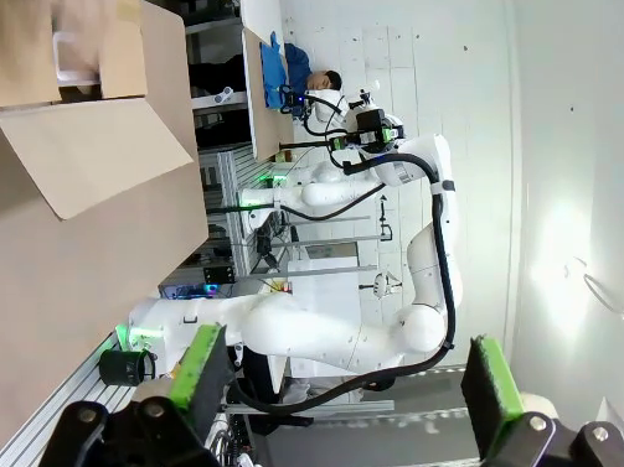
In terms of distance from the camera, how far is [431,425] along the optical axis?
3.246 meters

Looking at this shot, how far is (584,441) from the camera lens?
8.8 cm

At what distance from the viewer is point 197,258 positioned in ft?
7.704

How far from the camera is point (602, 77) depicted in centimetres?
195.8

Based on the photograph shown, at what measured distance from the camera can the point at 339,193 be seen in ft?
6.488

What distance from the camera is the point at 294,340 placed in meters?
0.891

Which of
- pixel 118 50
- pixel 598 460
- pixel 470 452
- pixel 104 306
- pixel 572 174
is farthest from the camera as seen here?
pixel 470 452

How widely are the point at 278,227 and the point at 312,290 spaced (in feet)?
2.020

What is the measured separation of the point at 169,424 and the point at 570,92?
2919 millimetres

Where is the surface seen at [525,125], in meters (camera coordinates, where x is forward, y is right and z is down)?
(3.092, 1.619, -0.817)

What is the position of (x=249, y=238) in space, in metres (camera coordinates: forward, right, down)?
(2.092, -0.290, 0.023)

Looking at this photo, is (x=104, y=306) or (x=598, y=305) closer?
(x=104, y=306)

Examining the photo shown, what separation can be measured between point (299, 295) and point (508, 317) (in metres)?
2.361

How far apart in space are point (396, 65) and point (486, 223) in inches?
57.23

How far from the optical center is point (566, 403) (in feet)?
8.537

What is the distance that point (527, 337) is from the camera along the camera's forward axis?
330.3cm

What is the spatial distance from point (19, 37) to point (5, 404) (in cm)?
40.7

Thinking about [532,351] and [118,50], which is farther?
[532,351]

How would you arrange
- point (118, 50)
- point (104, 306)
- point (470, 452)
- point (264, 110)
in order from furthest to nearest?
1. point (470, 452)
2. point (264, 110)
3. point (104, 306)
4. point (118, 50)

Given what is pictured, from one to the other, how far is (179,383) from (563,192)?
3018mm

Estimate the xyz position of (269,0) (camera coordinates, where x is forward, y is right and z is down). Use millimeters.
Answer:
(2338, -244, -1335)

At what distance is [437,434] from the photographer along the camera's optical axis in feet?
10.346

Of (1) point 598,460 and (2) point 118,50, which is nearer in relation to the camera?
(1) point 598,460
